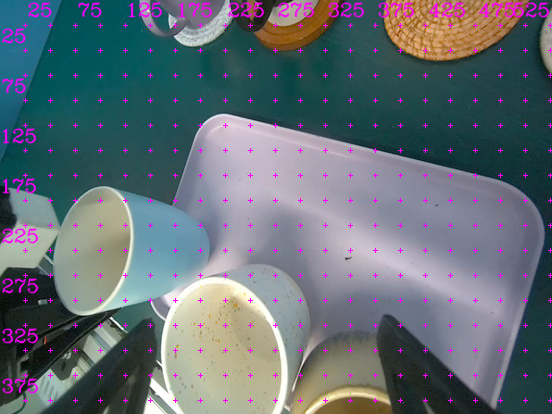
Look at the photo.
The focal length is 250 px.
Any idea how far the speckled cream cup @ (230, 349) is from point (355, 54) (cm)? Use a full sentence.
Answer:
Measured in 3D, the distance from the speckled cream cup @ (230, 349) to point (355, 54) is 28.7 cm.
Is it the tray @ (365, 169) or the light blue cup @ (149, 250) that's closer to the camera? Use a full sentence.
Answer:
Looking at the tray @ (365, 169) and the light blue cup @ (149, 250), the camera sits closer to the light blue cup.
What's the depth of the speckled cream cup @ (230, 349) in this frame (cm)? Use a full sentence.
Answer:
Along the camera's viewing axis, the speckled cream cup @ (230, 349) is 22.8 cm out.
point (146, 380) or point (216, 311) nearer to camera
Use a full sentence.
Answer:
Between point (216, 311) and point (146, 380), the nearer to the camera turns out to be point (146, 380).
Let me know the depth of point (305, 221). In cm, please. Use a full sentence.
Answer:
Point (305, 221) sits 24.5 cm from the camera.
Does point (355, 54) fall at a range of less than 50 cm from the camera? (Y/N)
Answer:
Y
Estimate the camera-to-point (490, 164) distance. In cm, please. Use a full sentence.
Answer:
Point (490, 164) has a depth from the camera of 20.8 cm.
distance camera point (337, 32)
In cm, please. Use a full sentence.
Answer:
Along the camera's viewing axis, point (337, 32) is 25.4 cm out.
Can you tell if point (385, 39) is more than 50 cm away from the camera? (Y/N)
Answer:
N
